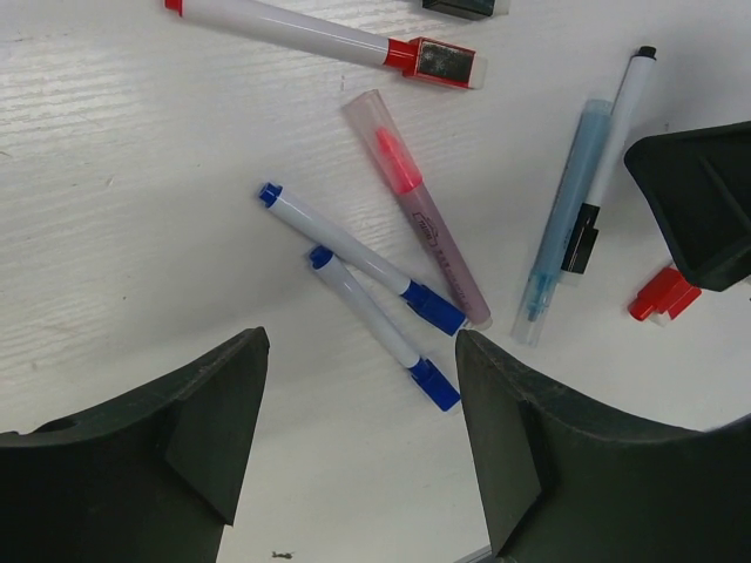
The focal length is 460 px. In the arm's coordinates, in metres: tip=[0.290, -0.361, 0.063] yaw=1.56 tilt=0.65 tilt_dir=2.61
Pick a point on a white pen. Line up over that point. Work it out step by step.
White pen: pixel (324, 263)
Spot straight below the gripper: (324, 292)
Offset right in the picture ~ -0.001 m
Offset up in the picture ~ 0.014 m
Picture right, in the arm's axes = (cos(yaw), sin(yaw)) = (cos(1.56), sin(1.56)) = (0.011, 1.000)
Picture up, in the arm's axes = (-sin(yaw), cos(yaw)) = (-1.000, 0.011)
Move = offset right * picture right + offset up * picture up = -0.001 * (0.011, 1.000) + 0.014 * (-1.000, 0.011) = (-0.014, -0.001) m
Target = tip + move = (0.290, -0.361) + (-0.014, -0.001) = (0.276, -0.362) m
Length of the move = sqrt((-0.014)**2 + (-0.001)**2) = 0.014 m
Lined up before moving (within 0.02 m)? 0.014 < 0.02, so yes
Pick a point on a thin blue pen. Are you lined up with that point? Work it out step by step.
Thin blue pen: pixel (590, 140)
Spot straight below the gripper: (324, 292)
Offset right in the picture ~ 0.121 m
Offset up in the picture ~ 0.058 m
Picture right, in the arm's axes = (cos(yaw), sin(yaw)) = (cos(1.56), sin(1.56)) = (0.011, 1.000)
Picture up, in the arm's axes = (-sin(yaw), cos(yaw)) = (-1.000, 0.011)
Move = offset right * picture right + offset up * picture up = 0.121 * (0.011, 1.000) + 0.058 * (-1.000, 0.011) = (-0.057, 0.122) m
Target = tip + move = (0.290, -0.361) + (-0.057, 0.122) = (0.233, -0.239) m
Length of the move = sqrt((-0.057)**2 + 0.122**2) = 0.135 m
Lined up (within 0.02 m)? 0.135 >= 0.02, so no
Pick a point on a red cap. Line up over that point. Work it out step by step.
Red cap: pixel (669, 293)
Spot straight below the gripper: (324, 292)
Offset right in the picture ~ 0.191 m
Offset up in the picture ~ -0.023 m
Picture right, in the arm's axes = (cos(yaw), sin(yaw)) = (cos(1.56), sin(1.56)) = (0.011, 1.000)
Picture up, in the arm's axes = (-sin(yaw), cos(yaw)) = (-1.000, 0.011)
Move = offset right * picture right + offset up * picture up = 0.191 * (0.011, 1.000) + (-0.023) * (-1.000, 0.011) = (0.025, 0.191) m
Target = tip + move = (0.290, -0.361) + (0.025, 0.191) = (0.315, -0.170) m
Length of the move = sqrt(0.025**2 + 0.191**2) = 0.193 m
Lined up before moving (within 0.02 m)? 0.193 >= 0.02, so no
